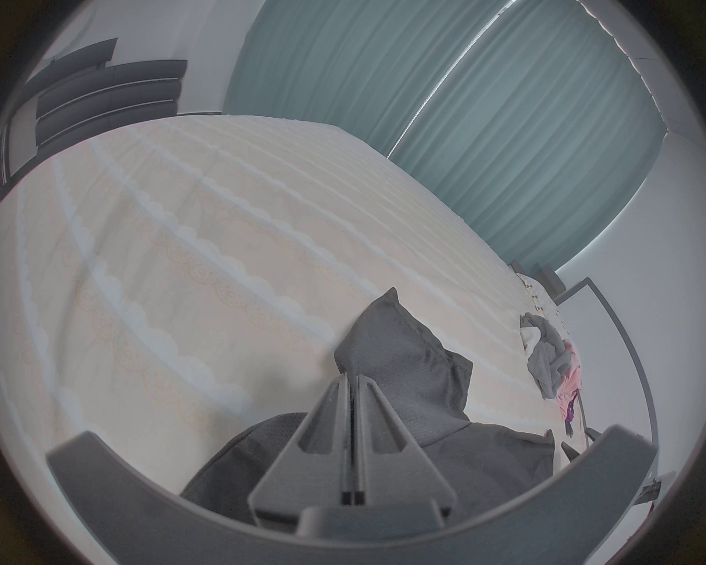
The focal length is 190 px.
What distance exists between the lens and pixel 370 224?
30.1cm

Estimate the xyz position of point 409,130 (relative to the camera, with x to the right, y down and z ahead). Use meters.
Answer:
(0.371, -0.996, 1.020)

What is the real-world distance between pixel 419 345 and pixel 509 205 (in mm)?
1496

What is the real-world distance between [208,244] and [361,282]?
155mm

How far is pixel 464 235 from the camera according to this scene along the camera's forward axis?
71.1 centimetres

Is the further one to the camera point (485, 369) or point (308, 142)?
point (308, 142)

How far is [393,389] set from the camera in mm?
146

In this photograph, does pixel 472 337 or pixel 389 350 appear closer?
pixel 389 350

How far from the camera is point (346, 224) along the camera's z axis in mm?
265

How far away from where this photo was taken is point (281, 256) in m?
0.175

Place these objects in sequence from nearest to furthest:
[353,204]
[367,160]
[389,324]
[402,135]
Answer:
1. [389,324]
2. [353,204]
3. [367,160]
4. [402,135]

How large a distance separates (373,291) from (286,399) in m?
0.138

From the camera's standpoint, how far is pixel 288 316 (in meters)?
0.143

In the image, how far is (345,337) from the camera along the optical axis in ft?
0.512

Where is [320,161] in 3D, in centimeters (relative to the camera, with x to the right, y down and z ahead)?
(-7.1, -27.0, 38.1)

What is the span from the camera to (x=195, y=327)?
103 millimetres

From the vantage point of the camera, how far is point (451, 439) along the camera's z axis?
0.130 m

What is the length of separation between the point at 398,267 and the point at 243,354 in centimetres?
21.7

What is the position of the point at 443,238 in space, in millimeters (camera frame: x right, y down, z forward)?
(248, -118, 483)

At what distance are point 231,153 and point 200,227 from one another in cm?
19.4

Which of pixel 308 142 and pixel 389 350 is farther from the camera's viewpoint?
pixel 308 142

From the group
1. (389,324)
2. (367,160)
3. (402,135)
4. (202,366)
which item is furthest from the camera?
(402,135)

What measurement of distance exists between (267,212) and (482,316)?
40.8cm
